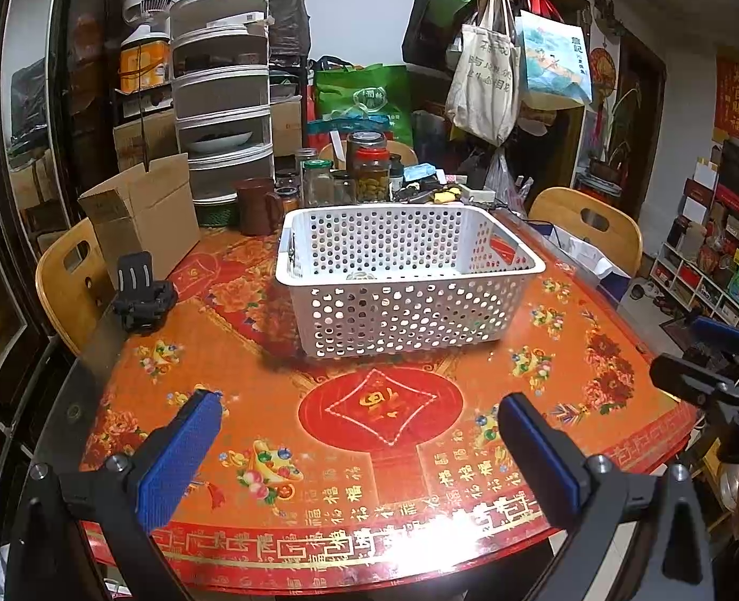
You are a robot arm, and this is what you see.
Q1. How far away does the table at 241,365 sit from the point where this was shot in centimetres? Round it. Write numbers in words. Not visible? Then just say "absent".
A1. thirty-eight centimetres

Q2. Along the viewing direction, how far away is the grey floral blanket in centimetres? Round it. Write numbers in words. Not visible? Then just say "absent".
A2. absent

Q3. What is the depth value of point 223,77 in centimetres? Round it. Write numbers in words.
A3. fifty-two centimetres

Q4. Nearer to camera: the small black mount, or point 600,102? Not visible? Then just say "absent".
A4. the small black mount

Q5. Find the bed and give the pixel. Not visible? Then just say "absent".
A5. absent

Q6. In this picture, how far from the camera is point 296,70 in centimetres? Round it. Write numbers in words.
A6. ninety-three centimetres

